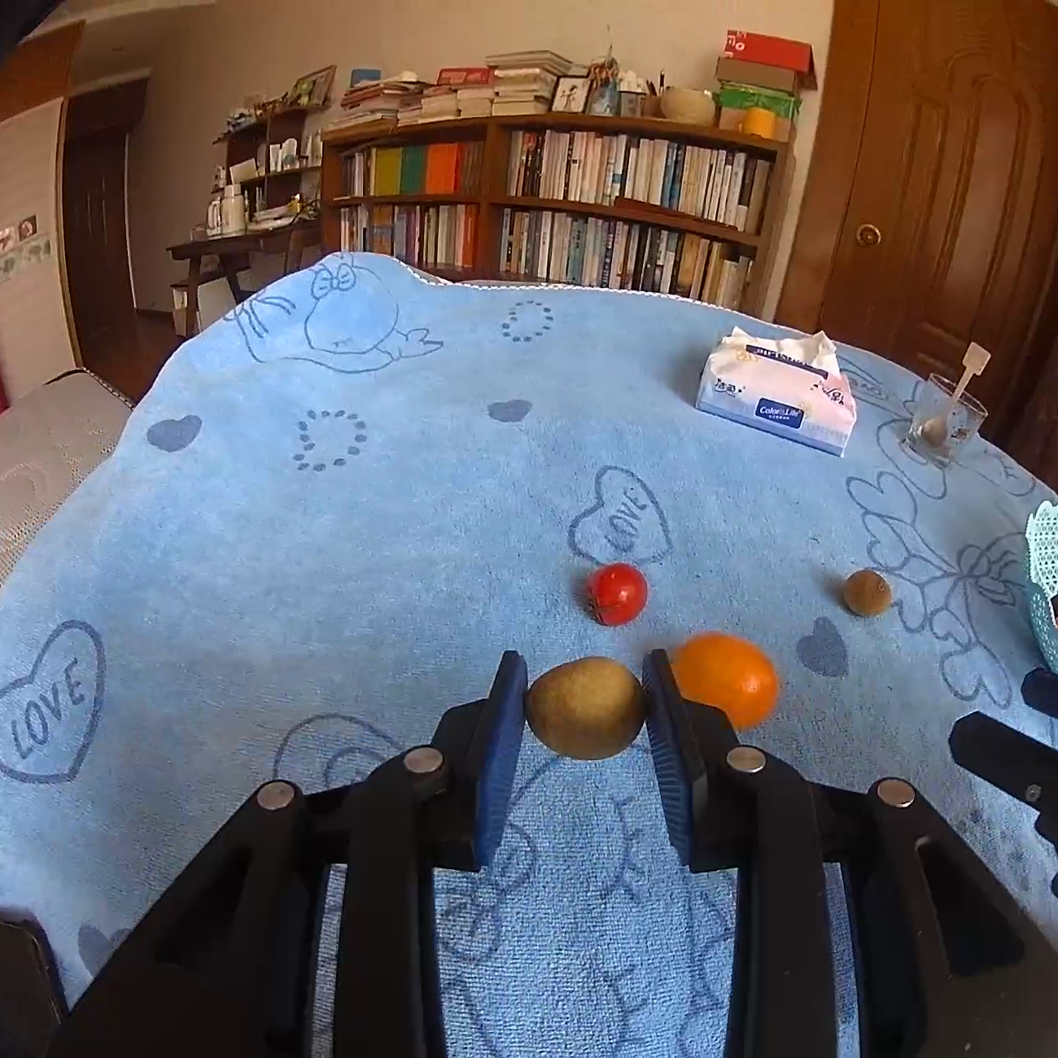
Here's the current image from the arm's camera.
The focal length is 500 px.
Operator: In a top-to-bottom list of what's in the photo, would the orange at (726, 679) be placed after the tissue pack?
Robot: Yes.
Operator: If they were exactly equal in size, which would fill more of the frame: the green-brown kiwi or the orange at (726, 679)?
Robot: The green-brown kiwi.
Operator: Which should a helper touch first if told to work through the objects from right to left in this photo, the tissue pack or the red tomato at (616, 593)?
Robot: The tissue pack.
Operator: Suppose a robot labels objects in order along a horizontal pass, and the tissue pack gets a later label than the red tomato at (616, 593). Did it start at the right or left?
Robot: Left.
